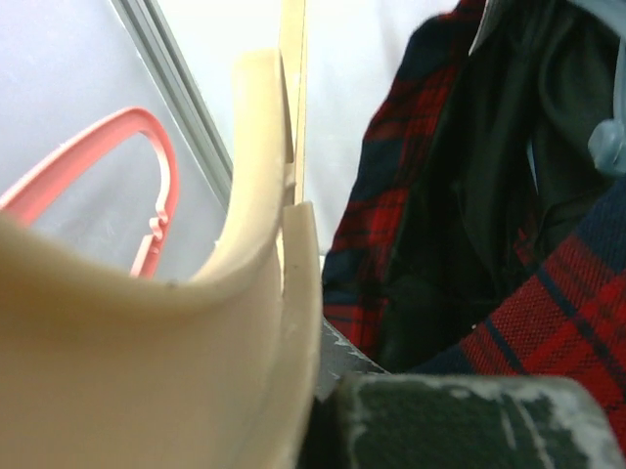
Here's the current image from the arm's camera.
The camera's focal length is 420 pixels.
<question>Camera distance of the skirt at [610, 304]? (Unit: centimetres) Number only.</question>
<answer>8.5</answer>
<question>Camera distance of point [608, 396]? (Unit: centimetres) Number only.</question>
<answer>8.0</answer>
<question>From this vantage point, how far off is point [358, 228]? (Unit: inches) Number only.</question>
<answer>12.0</answer>
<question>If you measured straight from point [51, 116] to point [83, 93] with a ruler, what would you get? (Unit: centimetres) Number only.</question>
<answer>4.3</answer>
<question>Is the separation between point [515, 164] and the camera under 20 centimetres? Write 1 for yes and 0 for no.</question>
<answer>0</answer>
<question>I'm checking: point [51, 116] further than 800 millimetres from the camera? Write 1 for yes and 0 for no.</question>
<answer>0</answer>
